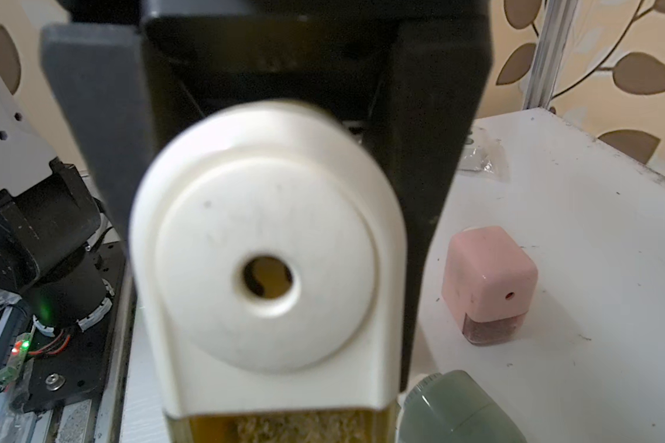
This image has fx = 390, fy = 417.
The estimated width of the pink sharpener seen at (490, 280) is 76 mm.
Relative to the camera, the pink sharpener seen at (490, 280) sits at a depth of 316 mm.
